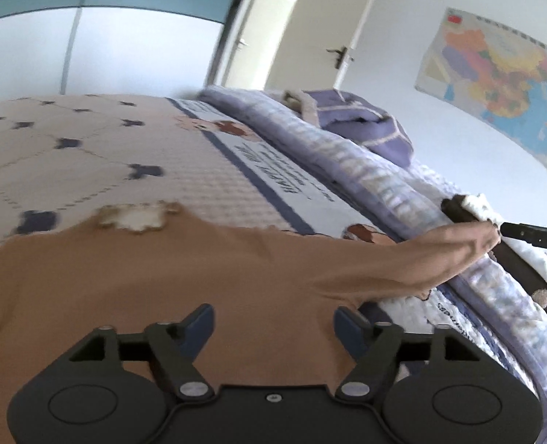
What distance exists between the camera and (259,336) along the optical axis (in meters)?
0.206

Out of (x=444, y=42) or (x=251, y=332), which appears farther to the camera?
(x=444, y=42)

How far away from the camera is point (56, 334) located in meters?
0.137

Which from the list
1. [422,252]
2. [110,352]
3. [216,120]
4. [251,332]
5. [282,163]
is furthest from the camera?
[216,120]

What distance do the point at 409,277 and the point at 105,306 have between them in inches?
13.66

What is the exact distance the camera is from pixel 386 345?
77 millimetres

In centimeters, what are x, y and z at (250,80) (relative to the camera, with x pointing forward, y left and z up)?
(299.0, 27.8, 171.1)

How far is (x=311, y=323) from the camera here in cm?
22.9

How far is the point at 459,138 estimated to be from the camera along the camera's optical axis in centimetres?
127.6

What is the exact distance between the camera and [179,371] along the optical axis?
6.3 cm

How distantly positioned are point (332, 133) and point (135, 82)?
1.238m

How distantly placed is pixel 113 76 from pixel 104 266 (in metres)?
1.495

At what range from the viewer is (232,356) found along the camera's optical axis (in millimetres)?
183

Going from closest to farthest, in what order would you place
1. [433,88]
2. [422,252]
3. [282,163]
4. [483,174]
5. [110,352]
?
1. [110,352]
2. [422,252]
3. [282,163]
4. [483,174]
5. [433,88]

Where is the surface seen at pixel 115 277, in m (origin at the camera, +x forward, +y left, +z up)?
(0.203, 0.136, -0.045)

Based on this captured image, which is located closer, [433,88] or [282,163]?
[282,163]

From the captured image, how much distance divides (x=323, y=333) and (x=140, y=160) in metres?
0.409

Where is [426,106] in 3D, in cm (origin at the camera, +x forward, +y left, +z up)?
(140.7, -93.7, 73.6)

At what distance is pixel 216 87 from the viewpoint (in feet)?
3.602

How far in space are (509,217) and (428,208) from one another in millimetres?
1126

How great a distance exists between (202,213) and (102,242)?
143 mm

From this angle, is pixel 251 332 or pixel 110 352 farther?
pixel 251 332

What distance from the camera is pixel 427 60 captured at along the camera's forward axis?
1.327 m
